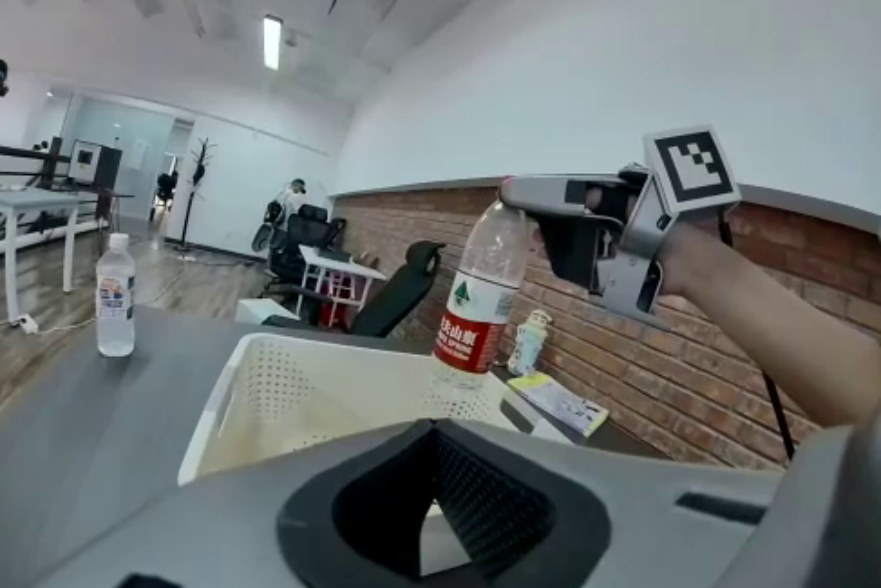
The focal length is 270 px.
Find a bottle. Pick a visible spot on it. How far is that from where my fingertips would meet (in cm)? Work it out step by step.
Where the fingertips would meet: pixel (446, 412), depth ≈ 11.0 cm
Bottle: pixel (494, 256), depth ≈ 24.3 cm
Forward = object depth − fingertip depth = 24.3 − 11.0 = 13.3 cm
Right of the fingertips ≈ 5.2 cm
Down from the fingertips ≈ -8.1 cm
Distance = √(forward² + right² + down²) = √(13.3² + 5.2² + (-8.1)²) = 16.4 cm
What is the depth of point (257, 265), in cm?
399.5
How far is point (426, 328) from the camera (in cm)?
152.7
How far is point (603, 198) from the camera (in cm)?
18.8
